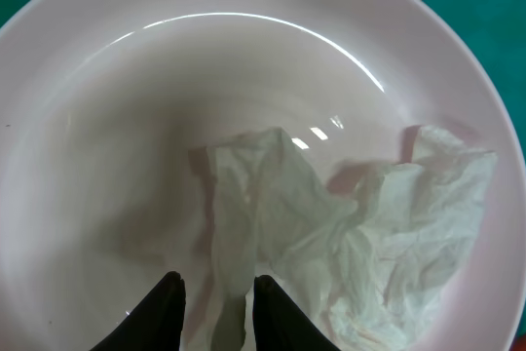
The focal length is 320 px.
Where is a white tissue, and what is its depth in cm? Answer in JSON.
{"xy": [362, 253], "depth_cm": 10.4}
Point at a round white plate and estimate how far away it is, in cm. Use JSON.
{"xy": [109, 83], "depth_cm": 10.7}
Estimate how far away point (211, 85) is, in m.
0.11
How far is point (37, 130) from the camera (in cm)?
10.7
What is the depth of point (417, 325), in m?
0.10
